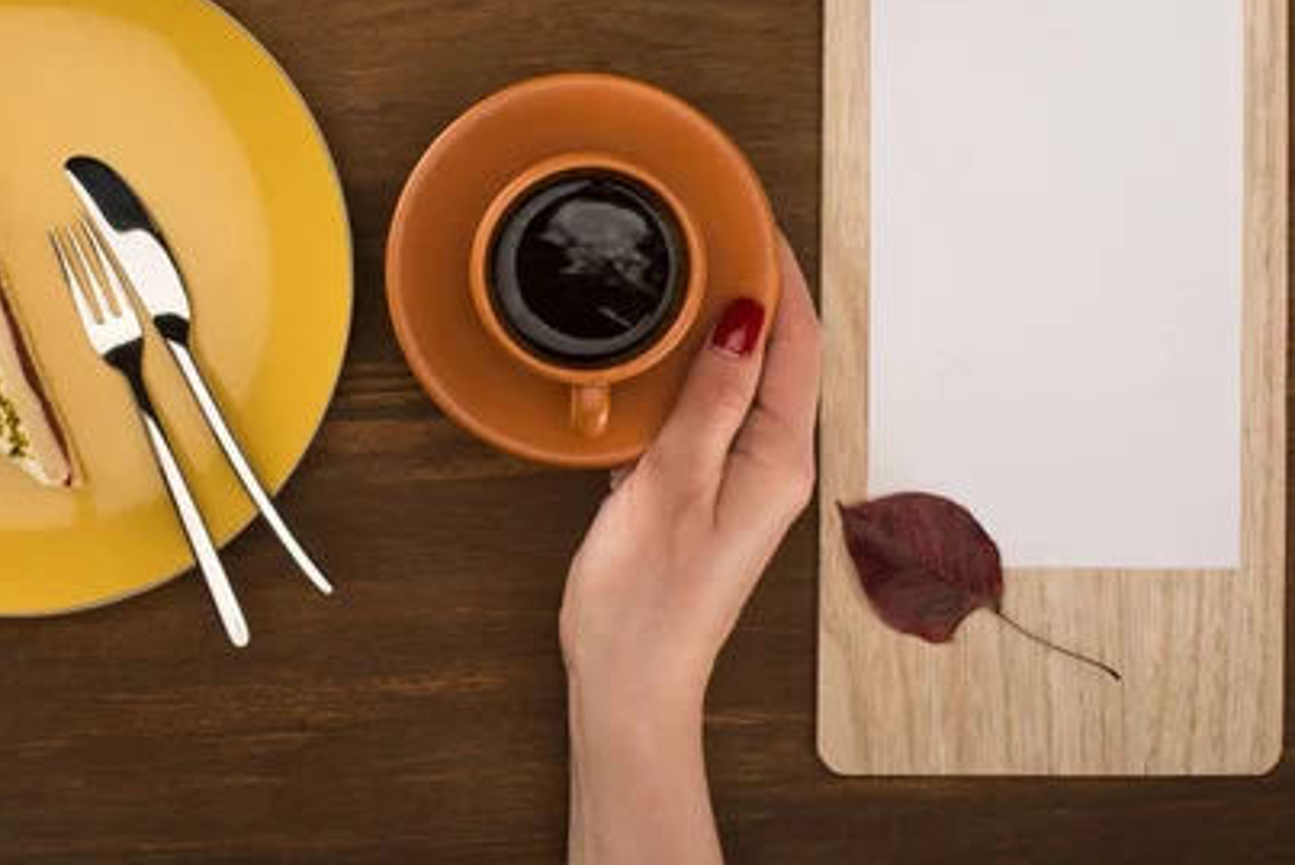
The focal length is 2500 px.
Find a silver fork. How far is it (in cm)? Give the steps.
Position in the image: (130, 361)
Opposite edges: (72, 229), (245, 644)
Apparent size = √((245 − 72)² + (644 − 229)²) = 450 px
Physical size ≈ 17.3 cm
Depth = focal length × physical size / apparent size = 2500 × 17.3 / 450 = 96.1 cm
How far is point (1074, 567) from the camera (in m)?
0.969
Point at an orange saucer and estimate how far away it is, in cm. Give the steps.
Position in the image: (486, 175)
Opposite edges: (432, 397), (698, 114)
Apparent size = √((698 − 432)² + (397 − 114)²) = 388 px
Physical size ≈ 14.2 cm
Depth = focal length × physical size / apparent size = 2500 × 14.2 / 388 = 91.5 cm
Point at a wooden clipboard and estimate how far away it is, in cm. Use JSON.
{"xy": [1126, 612], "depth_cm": 97.1}
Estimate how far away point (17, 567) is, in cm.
95.9
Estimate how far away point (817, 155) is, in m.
0.965
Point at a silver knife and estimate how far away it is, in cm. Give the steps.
Position in the image: (171, 319)
Opposite edges: (85, 155), (319, 590)
Apparent size = √((319 − 85)² + (590 − 155)²) = 494 px
Physical size ≈ 19.0 cm
Depth = focal length × physical size / apparent size = 2500 × 19.0 / 494 = 96.2 cm
